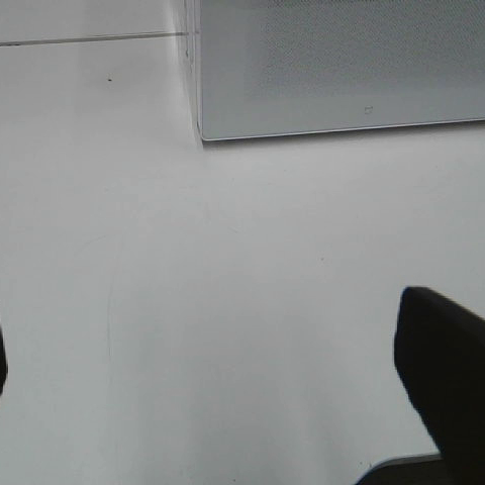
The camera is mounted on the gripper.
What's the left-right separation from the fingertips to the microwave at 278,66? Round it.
right by 8 cm

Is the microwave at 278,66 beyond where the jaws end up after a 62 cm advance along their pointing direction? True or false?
false

